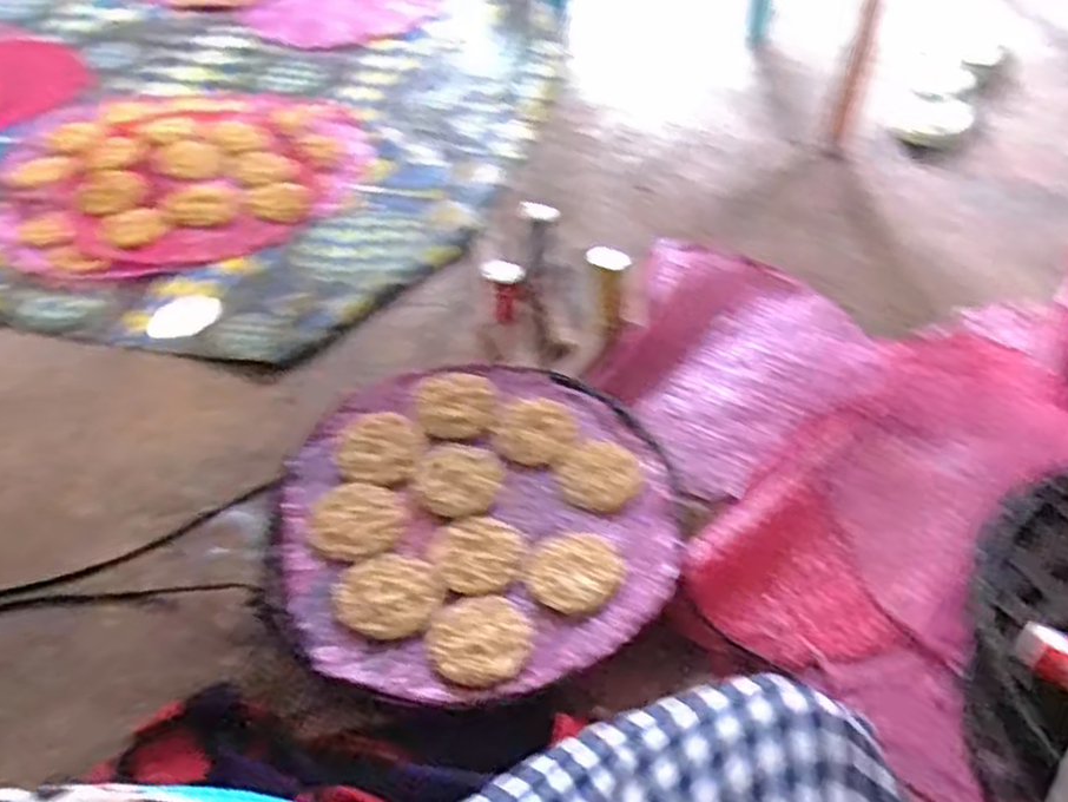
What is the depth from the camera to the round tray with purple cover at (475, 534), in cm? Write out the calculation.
Edges: (273, 537), (682, 534)
Real size parallel to the image plane ≈ 36.4 cm
Size in the image = √((682 - 273)² + (537 - 534)²) = 409 px
Focal length ≈ 870 px
Depth = focal length · real size / size in the image = 870 · 36.4 / 409 = 77.4 cm
